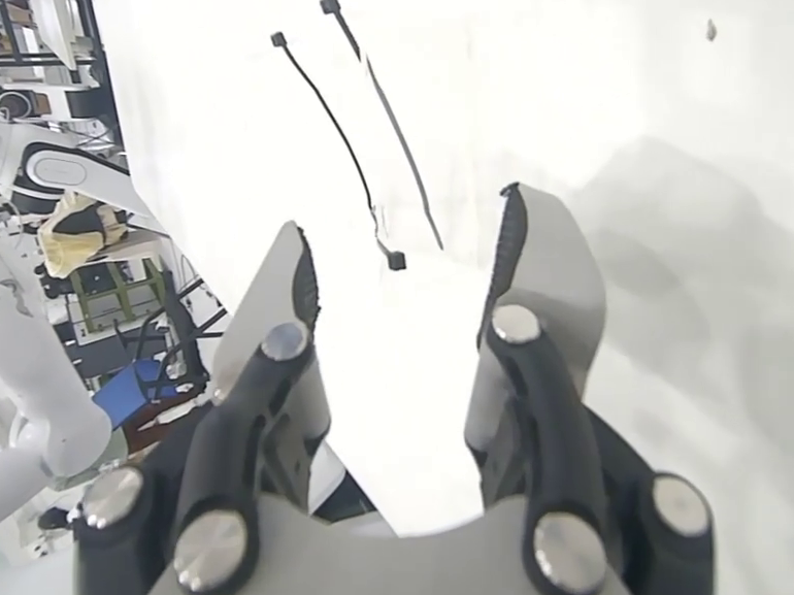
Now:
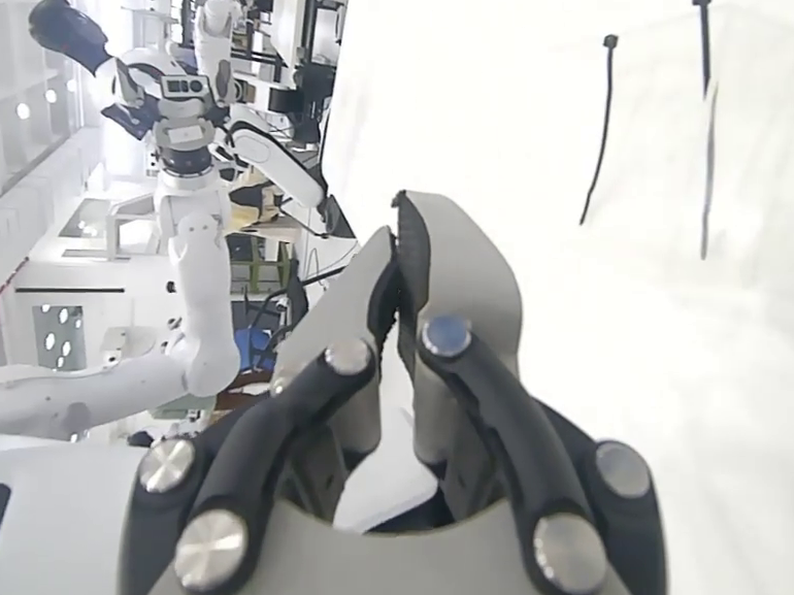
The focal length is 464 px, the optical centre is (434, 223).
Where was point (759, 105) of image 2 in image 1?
[445, 95]
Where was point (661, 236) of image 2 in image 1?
[414, 230]
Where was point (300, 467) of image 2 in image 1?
on the gripper
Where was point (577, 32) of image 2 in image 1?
[299, 21]
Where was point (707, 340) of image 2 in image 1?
[468, 325]
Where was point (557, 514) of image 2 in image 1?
on the gripper
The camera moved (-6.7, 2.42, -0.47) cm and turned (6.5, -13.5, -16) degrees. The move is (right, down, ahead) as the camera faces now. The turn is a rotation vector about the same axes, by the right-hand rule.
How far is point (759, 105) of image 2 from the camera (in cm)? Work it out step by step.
In image 1: (445, 95)
Lens distortion: small
Without the rotation = (445, 95) rotated by (-6.5, 13.5, 16) degrees = (583, 169)
Shift in x = 583 - 759 = -176 px
Pixels from centre = 583 - 434 = 149 px
Depth = (focal length × move right - pixels from centre × move ahead) / shift = (464 × (-6.7) - 149 × (-0.47)) / (-176) = (-3108.8 - (-70.03)) / (-176) = -3038.77 / (-176) = 17.3 cm
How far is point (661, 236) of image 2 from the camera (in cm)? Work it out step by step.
In image 1: (414, 230)
Lens distortion: small
Without the rotation = (414, 230) rotated by (-6.5, 13.5, 16) degrees = (515, 293)
Shift in x = 515 - 661 = -146 px
Pixels from centre = 515 - 434 = 81 px
Depth = (focal length × move right - pixels from centre × move ahead) / shift = (464 × (-6.7) - 81 × (-0.47)) / (-146) = (-3108.8 - (-38.07)) / (-146) = -3070.73 / (-146) = 21.0 cm
